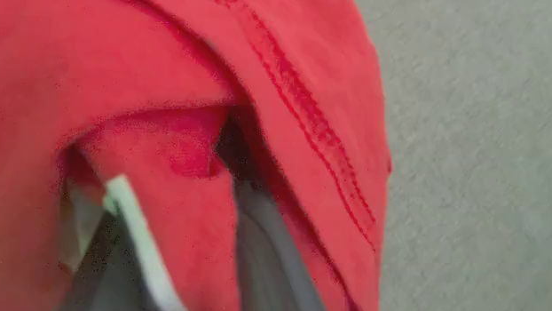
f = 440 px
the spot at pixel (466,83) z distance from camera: 249 millimeters
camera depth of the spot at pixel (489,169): 244 millimeters
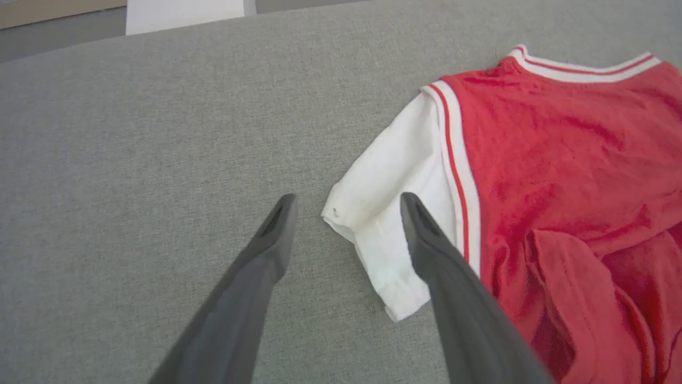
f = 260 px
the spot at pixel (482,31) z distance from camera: 238 millimeters
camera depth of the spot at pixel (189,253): 167 millimeters
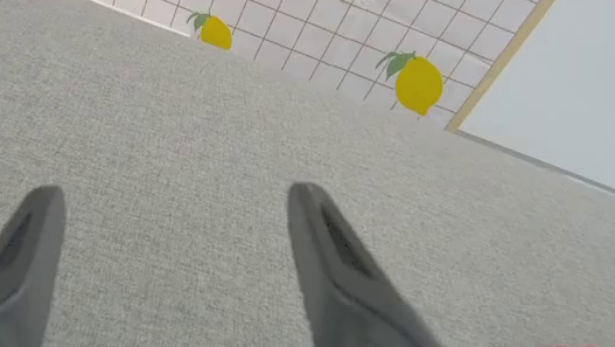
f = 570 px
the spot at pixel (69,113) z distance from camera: 259 millimeters
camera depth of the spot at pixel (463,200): 371 millimeters
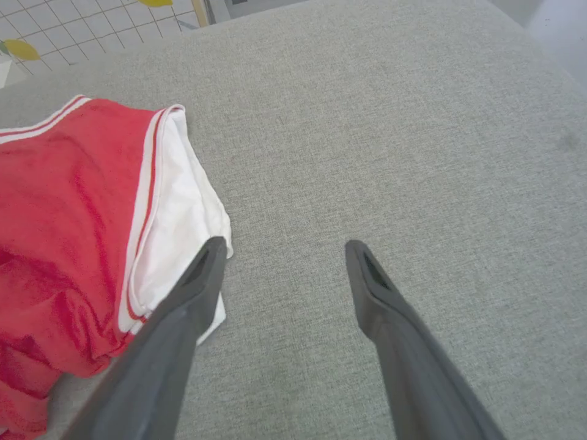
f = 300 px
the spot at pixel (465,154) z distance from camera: 207 millimeters
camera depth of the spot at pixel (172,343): 67 millimeters
